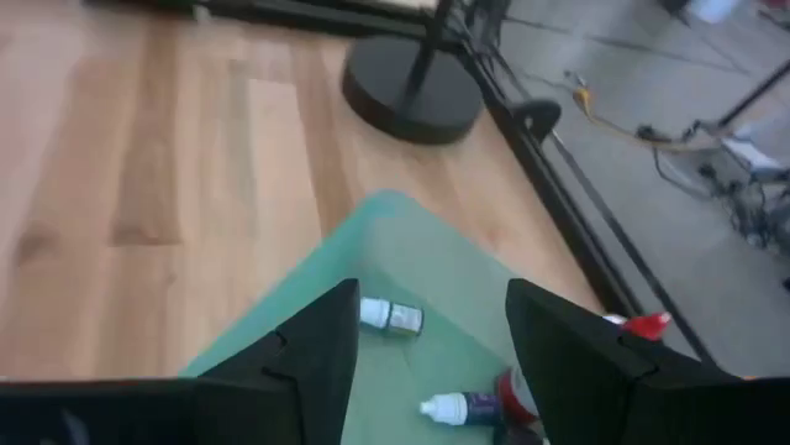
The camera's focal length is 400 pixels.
Specify the displacement of the fingertips to the bottle at (457, 408), resolved along the gripper's left-right, up-down and forward-back axes. Measure in cm. right 2.4, then down 12.3, then forward 8.1
